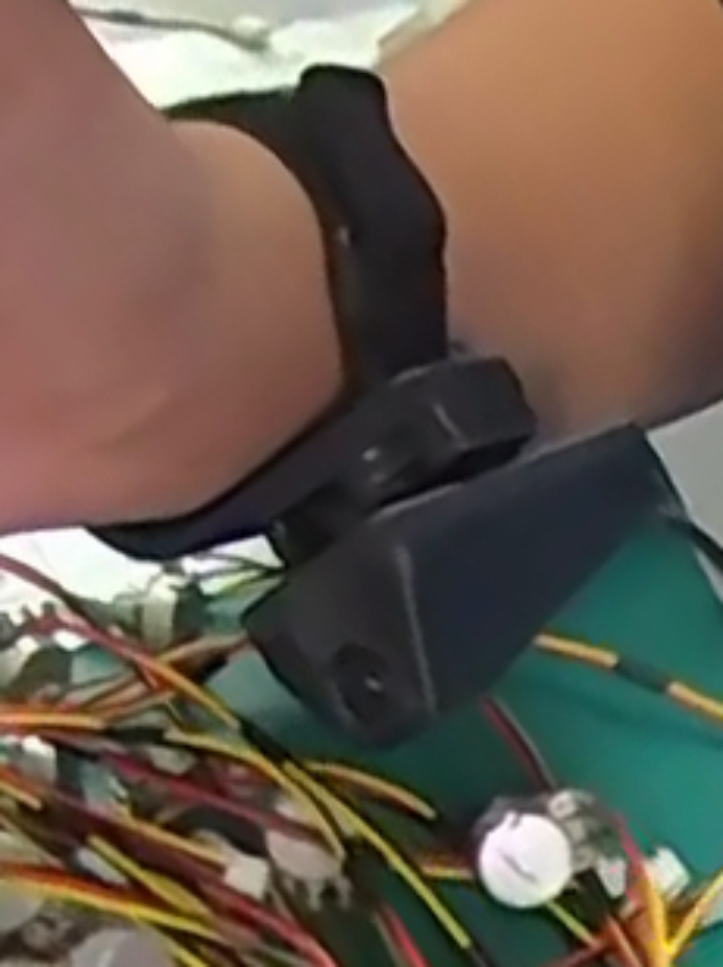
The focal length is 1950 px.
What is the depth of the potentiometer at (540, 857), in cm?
32.3
